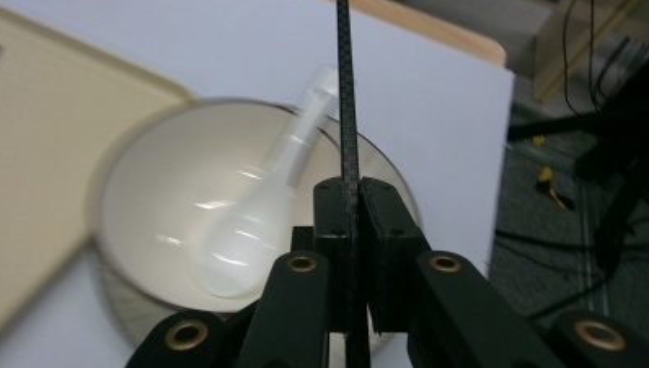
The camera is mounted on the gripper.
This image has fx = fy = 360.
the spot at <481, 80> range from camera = 14 inches
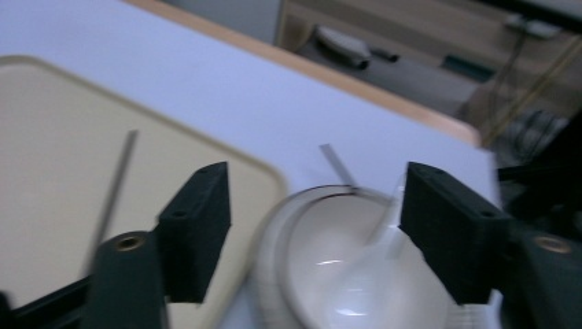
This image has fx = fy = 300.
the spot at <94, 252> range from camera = 9 inches
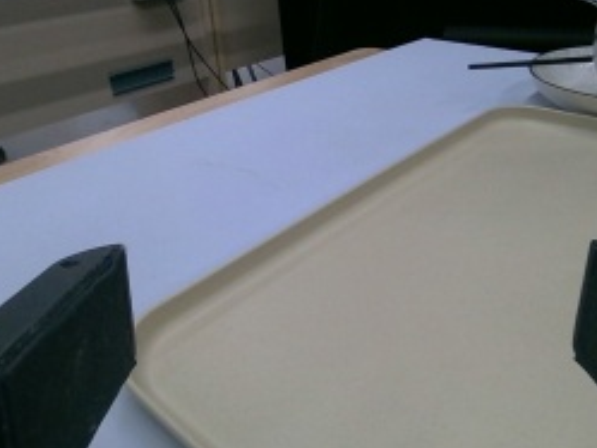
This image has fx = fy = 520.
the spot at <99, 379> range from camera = 3 inches
